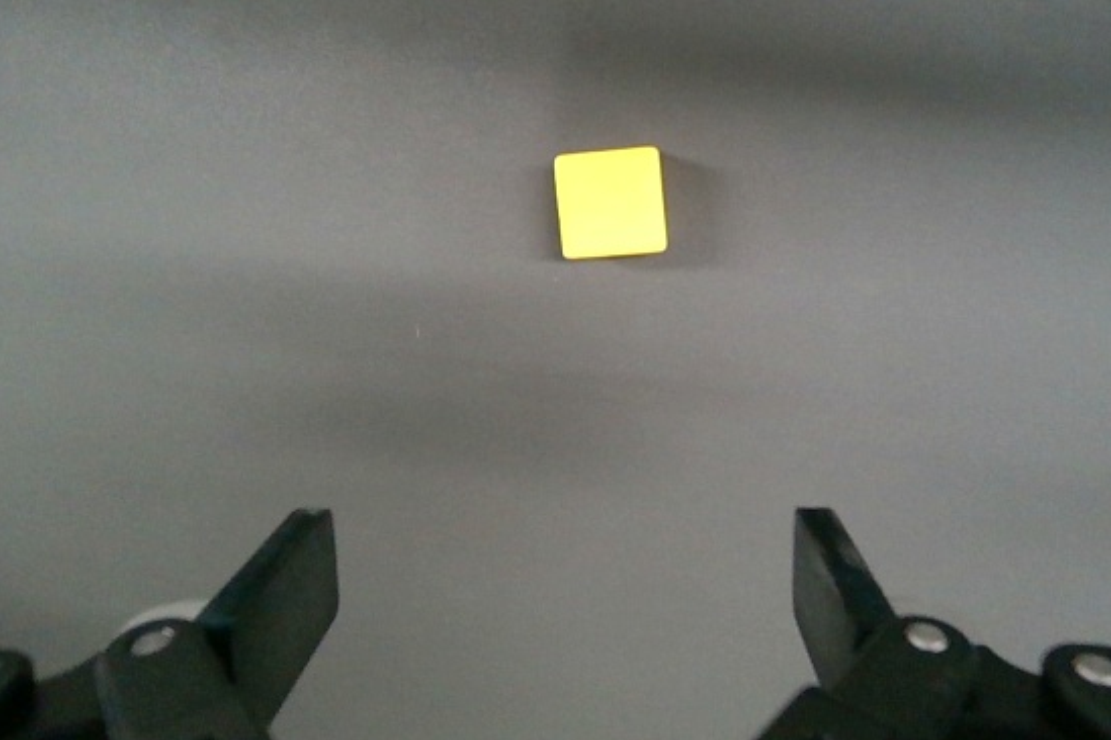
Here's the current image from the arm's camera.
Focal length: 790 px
The block has a width of 49mm.
Relative to the camera, the block sits at a depth of 373mm.
